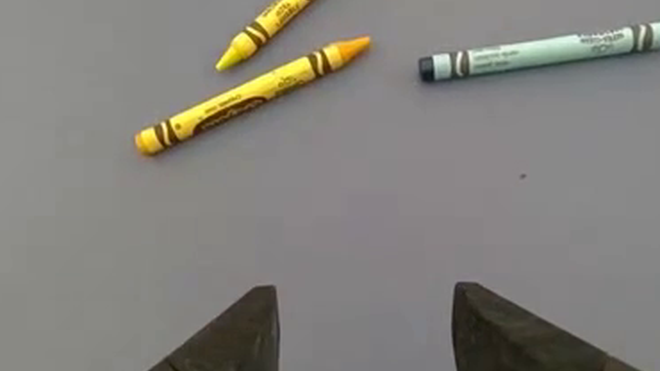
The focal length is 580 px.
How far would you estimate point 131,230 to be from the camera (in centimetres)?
20.1

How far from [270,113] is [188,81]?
1.38 inches

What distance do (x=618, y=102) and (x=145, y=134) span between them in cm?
16.2

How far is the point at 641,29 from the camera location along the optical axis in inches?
7.89

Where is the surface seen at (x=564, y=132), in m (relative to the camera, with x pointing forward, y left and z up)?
(0.197, -0.077, 0.017)

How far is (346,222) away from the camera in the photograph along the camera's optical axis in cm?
19.5

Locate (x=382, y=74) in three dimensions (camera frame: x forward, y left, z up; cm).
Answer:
(21.1, -1.8, 3.9)

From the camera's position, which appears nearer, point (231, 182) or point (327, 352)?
point (327, 352)

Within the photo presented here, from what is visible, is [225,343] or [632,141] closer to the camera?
[225,343]

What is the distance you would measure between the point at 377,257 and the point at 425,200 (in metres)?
0.025

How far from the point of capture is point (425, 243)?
19.0cm

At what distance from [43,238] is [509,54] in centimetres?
17.5

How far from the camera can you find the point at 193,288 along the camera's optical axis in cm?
19.2

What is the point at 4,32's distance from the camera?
0.236 metres

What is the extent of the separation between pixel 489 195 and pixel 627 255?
4.5 centimetres

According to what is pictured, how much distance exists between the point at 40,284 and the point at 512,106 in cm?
17.5

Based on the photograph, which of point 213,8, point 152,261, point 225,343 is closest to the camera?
point 225,343

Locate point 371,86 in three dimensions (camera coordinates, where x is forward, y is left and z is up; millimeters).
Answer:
(210, -15, 35)

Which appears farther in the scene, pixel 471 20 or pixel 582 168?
pixel 471 20

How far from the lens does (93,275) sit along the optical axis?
197 millimetres

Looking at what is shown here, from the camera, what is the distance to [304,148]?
20.5 cm

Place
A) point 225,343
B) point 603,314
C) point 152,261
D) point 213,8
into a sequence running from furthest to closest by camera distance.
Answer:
point 213,8 > point 152,261 > point 603,314 > point 225,343

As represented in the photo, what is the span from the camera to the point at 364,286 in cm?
18.7
